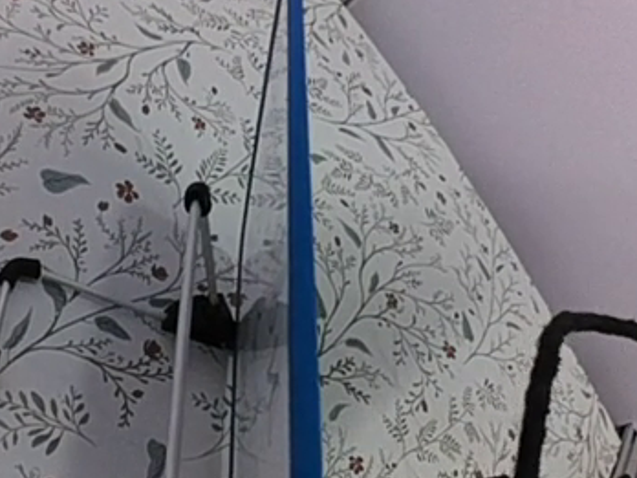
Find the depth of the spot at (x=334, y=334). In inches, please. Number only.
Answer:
17.9
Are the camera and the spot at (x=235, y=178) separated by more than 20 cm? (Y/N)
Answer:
Y
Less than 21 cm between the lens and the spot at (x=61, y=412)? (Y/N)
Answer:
N
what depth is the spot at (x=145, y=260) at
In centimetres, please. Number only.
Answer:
37.3
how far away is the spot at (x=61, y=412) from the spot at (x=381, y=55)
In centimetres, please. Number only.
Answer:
64.9
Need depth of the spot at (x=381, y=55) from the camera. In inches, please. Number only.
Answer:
31.6
